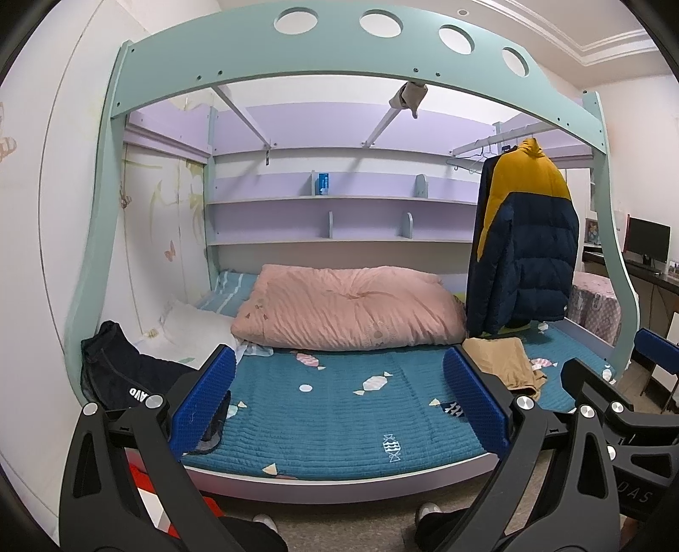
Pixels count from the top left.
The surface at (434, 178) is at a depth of 1.50 m.
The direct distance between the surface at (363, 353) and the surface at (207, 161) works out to 1.33 m.
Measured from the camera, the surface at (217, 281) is 1.46 m away.
